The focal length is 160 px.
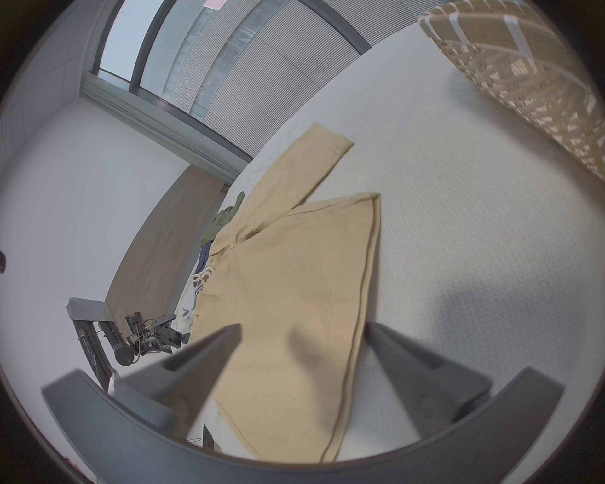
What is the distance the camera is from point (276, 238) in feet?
0.64

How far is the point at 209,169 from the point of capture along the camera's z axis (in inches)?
54.78

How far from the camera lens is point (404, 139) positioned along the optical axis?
117mm

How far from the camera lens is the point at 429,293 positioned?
66 mm

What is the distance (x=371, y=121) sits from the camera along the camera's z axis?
17.2 cm

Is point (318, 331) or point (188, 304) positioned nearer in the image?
point (318, 331)

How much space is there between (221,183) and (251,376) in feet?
5.39

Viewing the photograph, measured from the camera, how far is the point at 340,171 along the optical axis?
0.17 metres

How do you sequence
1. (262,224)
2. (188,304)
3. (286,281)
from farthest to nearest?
(188,304) > (262,224) > (286,281)

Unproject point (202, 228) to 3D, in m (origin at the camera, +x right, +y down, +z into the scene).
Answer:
(-0.784, -0.113, 1.166)

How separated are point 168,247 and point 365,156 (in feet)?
4.19

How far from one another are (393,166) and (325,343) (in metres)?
0.14

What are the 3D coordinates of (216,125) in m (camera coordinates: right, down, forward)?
(-0.830, -1.156, 1.268)

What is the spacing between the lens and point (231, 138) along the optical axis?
138.9 centimetres

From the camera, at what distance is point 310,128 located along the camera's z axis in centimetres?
35.9

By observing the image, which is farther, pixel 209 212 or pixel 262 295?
pixel 209 212

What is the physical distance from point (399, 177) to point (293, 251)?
11.7cm

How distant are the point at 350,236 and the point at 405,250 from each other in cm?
4.2

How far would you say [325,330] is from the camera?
3.96 inches

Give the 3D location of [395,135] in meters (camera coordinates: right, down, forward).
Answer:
(0.093, -0.106, 0.128)

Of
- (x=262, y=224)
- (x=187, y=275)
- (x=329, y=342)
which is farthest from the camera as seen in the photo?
(x=187, y=275)

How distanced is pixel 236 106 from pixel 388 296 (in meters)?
1.76
